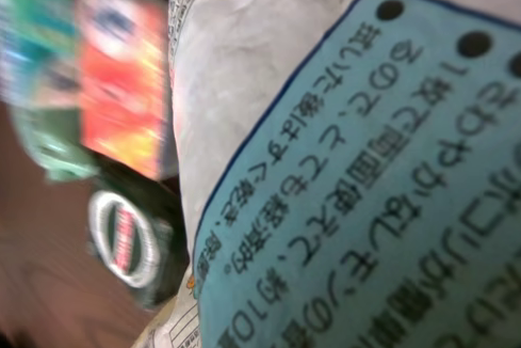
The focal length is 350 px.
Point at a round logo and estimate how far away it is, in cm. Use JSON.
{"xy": [124, 238], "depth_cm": 18.7}
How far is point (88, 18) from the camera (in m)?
0.14
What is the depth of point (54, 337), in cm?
36.2
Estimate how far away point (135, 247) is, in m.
0.18
